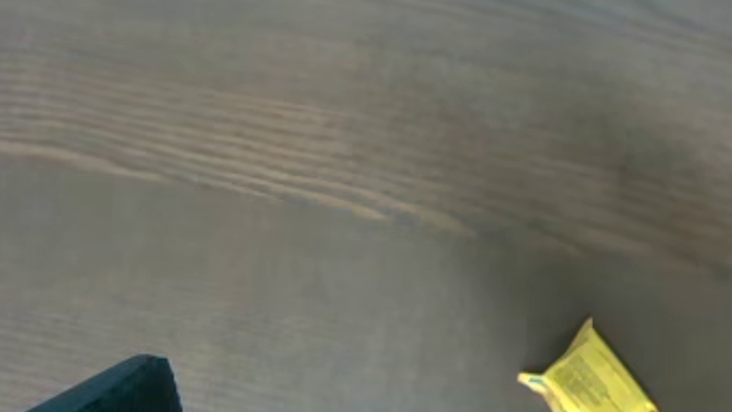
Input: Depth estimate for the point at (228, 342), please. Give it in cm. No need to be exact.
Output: Approximately 46 centimetres
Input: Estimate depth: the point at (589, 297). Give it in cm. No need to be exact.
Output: Approximately 45 centimetres
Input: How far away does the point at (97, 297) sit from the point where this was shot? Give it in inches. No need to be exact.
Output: Approximately 19 inches
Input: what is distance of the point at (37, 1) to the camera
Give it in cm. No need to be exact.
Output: Approximately 60 centimetres
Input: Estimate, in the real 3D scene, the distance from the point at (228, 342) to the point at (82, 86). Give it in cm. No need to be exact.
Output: Approximately 24 centimetres
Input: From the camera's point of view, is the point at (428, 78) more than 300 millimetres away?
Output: Yes
